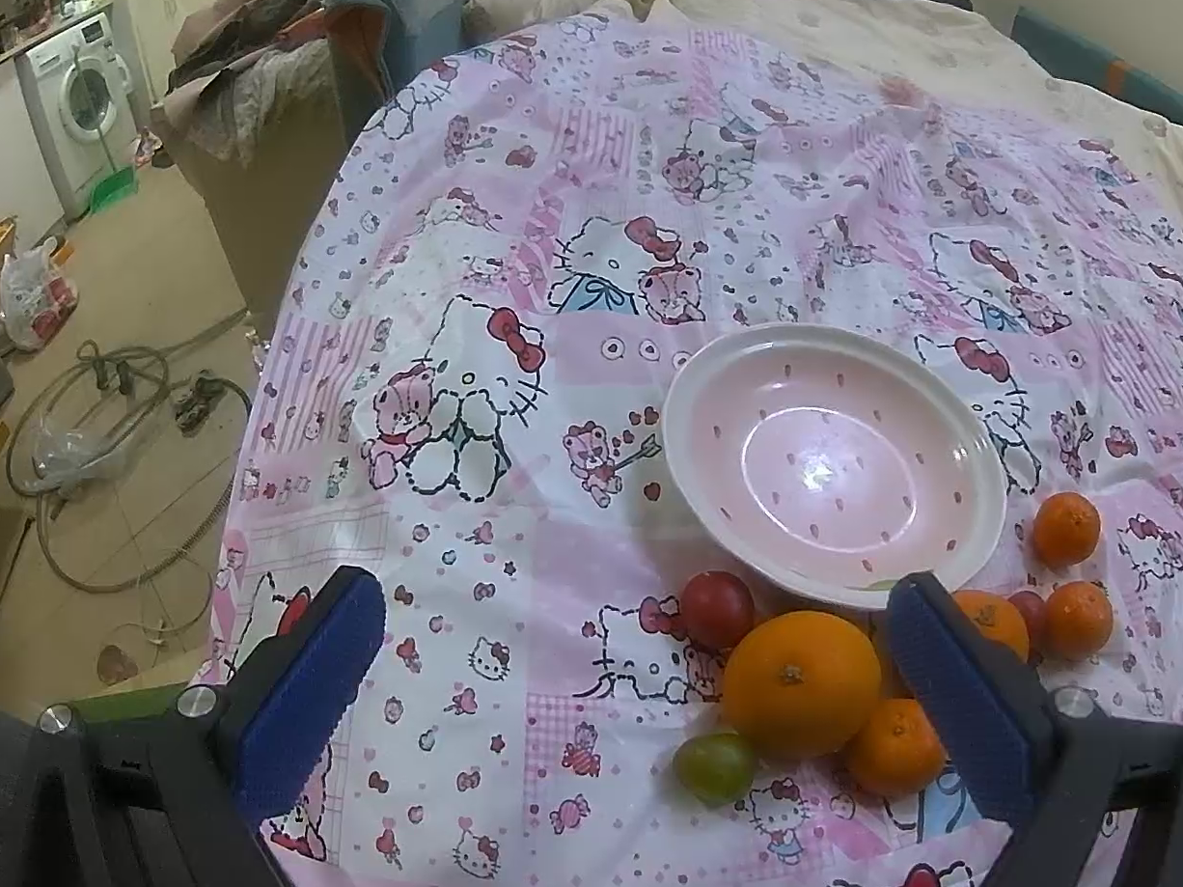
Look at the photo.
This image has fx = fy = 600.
Width-wise, the dark red tomato at [718, 601] comes in at 0.033 m.
The image puts the small orange at [895, 754] at a depth of 0.186 m.
The large orange at [804, 676] sits 0.195 m from the camera.
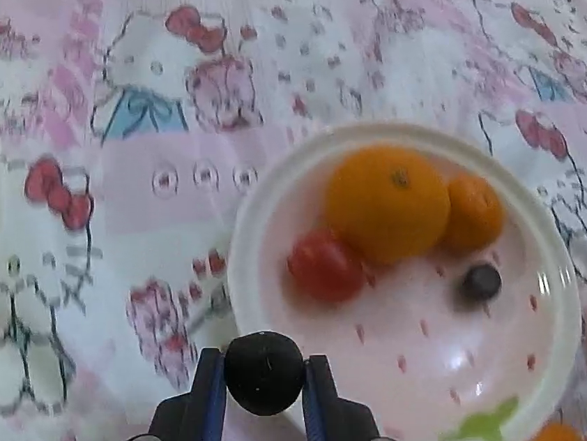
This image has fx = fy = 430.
Width-wise, the orange at [385, 195] comes in at 0.062 m.
The image puts the red tomato at [323, 265] at a depth of 0.201 m.
The Hello Kitty cloth at [106, 47] sits 0.263 m from the camera.
